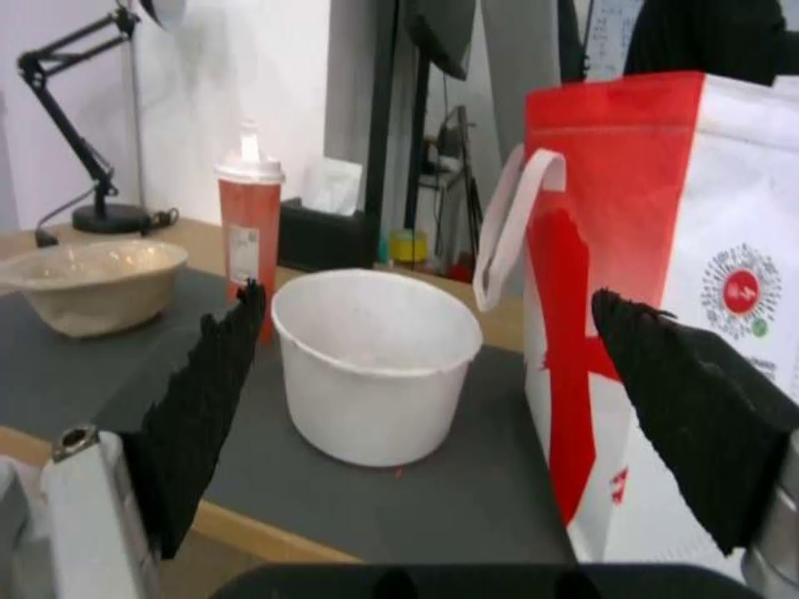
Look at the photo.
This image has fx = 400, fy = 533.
In reality, the large white bowl at x=379, y=346 is 18.4 cm wide.
